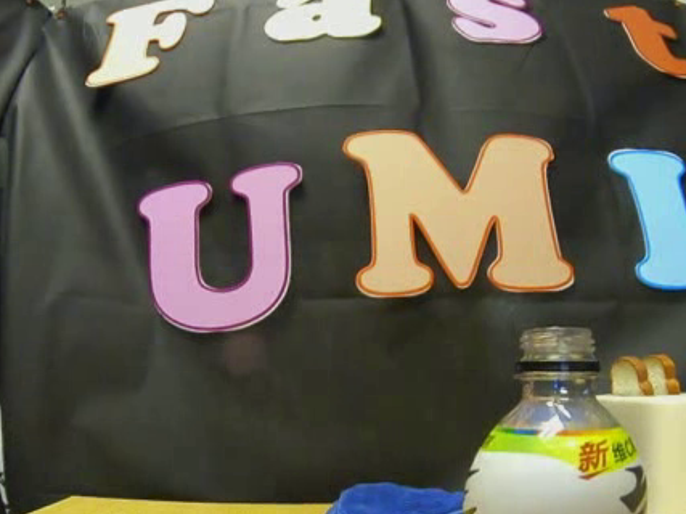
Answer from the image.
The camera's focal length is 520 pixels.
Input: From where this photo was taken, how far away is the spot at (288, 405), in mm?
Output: 726 millimeters
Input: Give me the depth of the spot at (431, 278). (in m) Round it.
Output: 0.77 meters
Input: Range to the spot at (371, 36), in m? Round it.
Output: 0.98 meters
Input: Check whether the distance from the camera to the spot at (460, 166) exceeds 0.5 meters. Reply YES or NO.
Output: YES
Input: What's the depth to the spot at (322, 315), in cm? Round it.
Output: 77 centimeters
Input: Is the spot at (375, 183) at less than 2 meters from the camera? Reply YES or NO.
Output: YES
